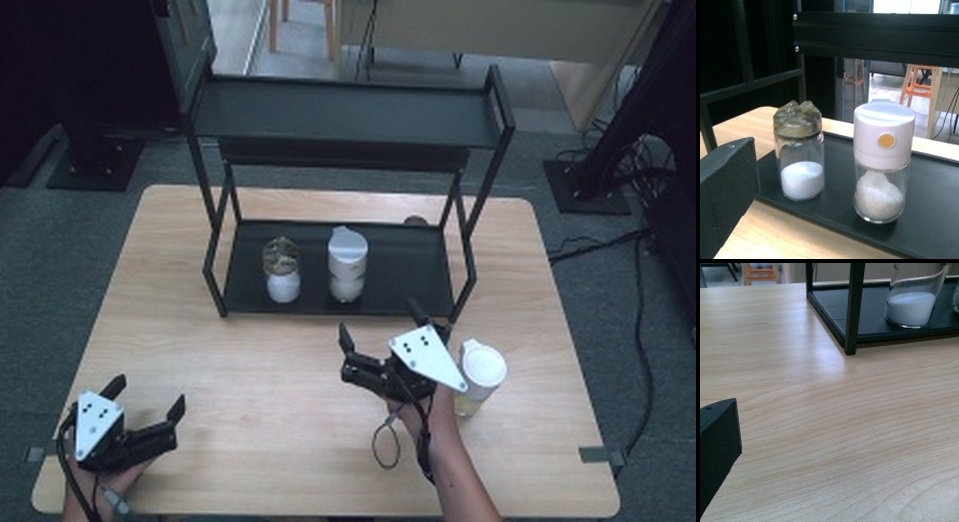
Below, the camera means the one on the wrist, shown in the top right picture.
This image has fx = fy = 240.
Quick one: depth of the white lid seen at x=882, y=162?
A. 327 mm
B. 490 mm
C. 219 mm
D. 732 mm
C.
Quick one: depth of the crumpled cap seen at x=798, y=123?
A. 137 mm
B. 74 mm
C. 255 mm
C.
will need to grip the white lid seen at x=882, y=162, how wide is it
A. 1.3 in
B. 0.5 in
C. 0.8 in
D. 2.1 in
D.
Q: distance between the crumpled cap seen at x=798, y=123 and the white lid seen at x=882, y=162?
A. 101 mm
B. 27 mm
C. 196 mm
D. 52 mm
A.
